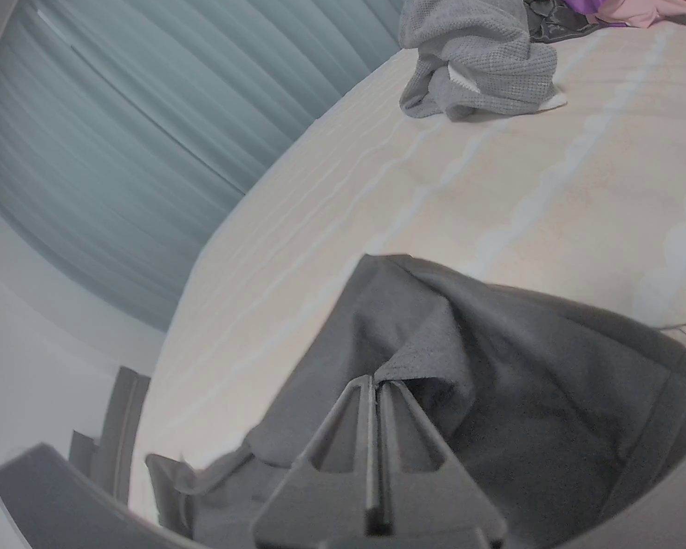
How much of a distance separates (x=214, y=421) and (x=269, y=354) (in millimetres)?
119

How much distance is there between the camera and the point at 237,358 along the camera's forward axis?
258 millimetres

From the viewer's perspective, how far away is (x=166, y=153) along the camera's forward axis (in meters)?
1.096

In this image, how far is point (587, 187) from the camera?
82mm

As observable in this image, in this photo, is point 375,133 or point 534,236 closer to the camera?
point 534,236

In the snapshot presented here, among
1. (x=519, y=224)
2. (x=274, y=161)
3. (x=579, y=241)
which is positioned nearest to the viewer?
(x=579, y=241)

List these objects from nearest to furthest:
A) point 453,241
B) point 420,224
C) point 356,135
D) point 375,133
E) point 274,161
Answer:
point 453,241
point 420,224
point 375,133
point 356,135
point 274,161

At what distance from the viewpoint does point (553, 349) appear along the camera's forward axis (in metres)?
0.065

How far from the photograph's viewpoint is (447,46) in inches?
5.98

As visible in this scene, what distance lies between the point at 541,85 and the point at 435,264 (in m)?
0.158

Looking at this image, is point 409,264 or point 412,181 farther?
point 412,181

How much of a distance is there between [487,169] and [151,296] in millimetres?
2333

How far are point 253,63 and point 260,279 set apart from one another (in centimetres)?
122.4

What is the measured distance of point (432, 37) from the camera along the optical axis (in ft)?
0.522

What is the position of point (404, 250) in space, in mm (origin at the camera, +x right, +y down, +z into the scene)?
(41, -16, 159)

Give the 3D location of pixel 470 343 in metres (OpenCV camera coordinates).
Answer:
(0.053, 0.030, 0.092)

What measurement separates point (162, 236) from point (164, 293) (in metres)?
0.562

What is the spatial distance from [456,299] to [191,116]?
58.89 inches

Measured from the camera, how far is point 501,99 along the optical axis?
133 millimetres

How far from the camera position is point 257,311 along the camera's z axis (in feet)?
0.915

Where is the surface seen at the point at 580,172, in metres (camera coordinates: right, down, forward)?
(0.130, -0.055, 0.087)

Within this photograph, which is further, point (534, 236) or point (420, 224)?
point (420, 224)

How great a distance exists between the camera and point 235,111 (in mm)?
1039
